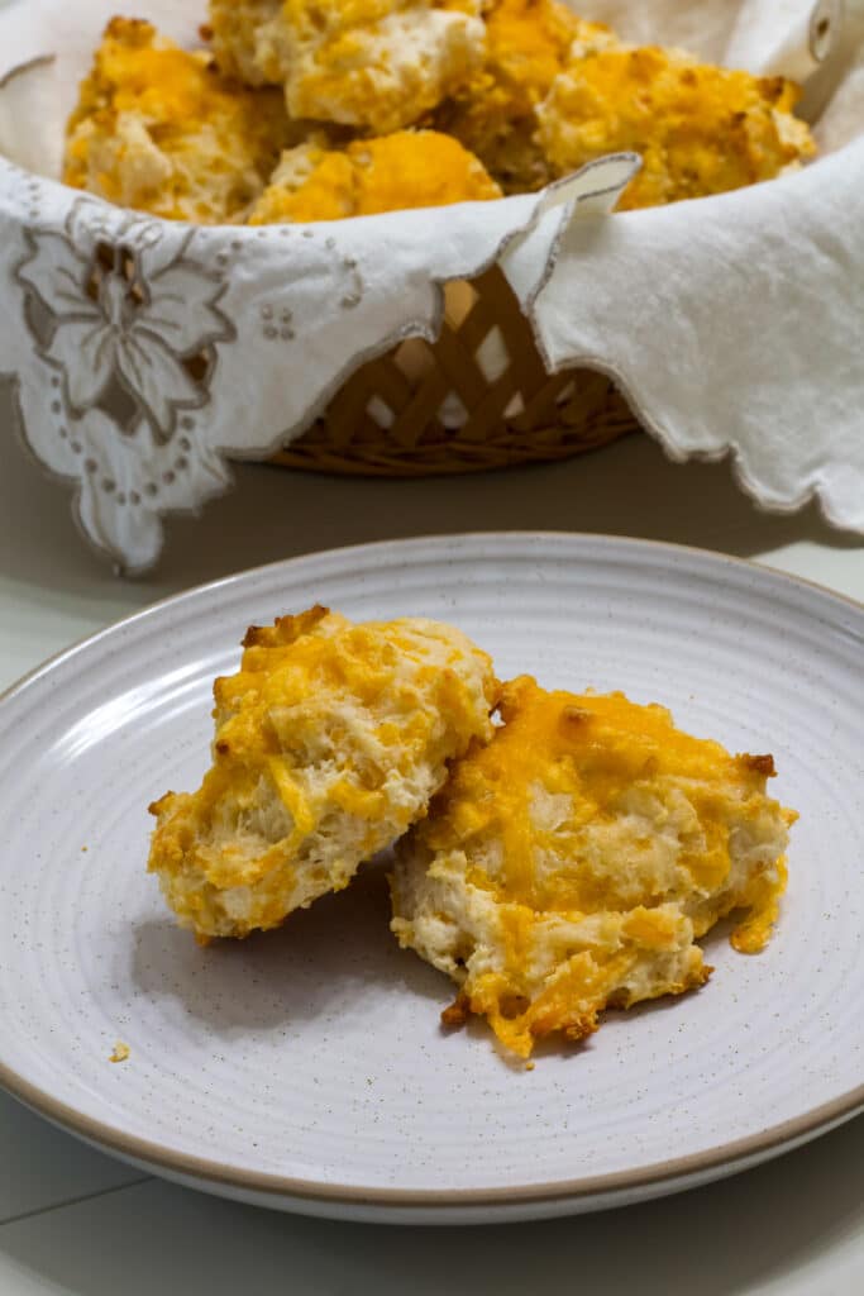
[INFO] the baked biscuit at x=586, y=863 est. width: 7.4 centimetres
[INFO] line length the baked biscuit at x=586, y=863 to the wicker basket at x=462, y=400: 20.1 centimetres
